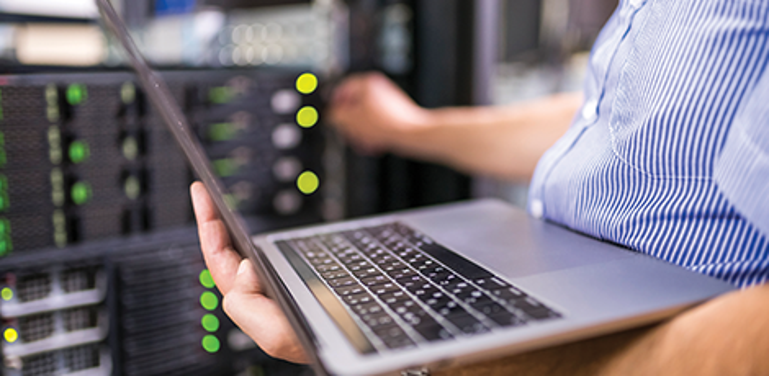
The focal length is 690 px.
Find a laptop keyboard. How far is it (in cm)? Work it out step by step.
Location: (411, 285)
Endpoints: (277, 242), (558, 314)
Size in pixels = sqrt((558 - 277)^2 + (314 - 242)^2) = 290 px
Physical size: about 20.0 cm
Depth = focal length * physical size / size in pixels = 690 * 20.0 / 290 = 47.6 cm
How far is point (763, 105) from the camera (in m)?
0.41
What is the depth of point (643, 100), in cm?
50.1
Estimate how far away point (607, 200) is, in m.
0.53
